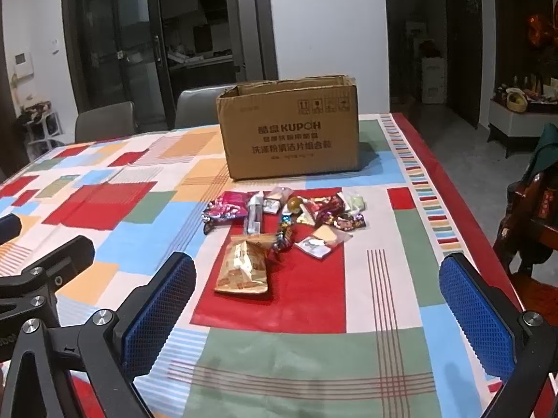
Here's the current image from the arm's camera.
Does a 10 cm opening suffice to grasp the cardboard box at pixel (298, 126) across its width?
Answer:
Nope.
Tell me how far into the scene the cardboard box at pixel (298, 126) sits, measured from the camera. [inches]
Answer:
19.1
